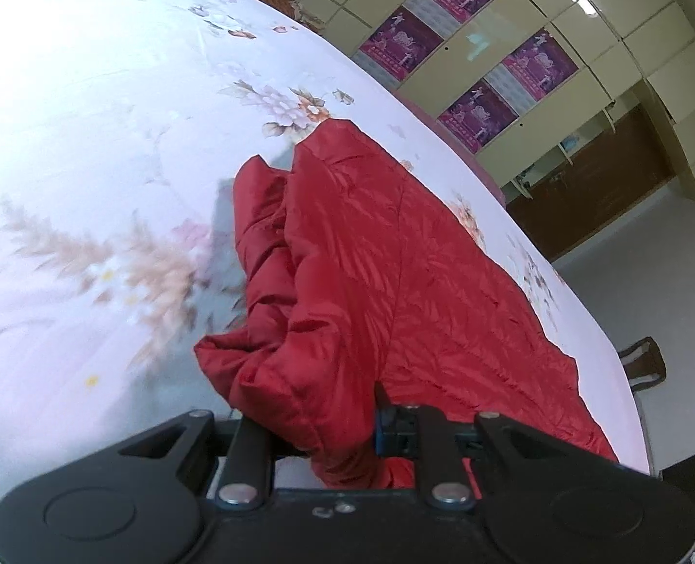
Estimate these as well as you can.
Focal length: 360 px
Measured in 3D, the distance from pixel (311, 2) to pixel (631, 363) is 333 cm.
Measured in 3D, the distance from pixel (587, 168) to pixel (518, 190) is 74 cm.
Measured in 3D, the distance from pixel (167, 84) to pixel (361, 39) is 228 cm.
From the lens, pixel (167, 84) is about 27 cm away.
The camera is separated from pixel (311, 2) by 188 cm.
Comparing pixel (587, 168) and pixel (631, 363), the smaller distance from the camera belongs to pixel (631, 363).
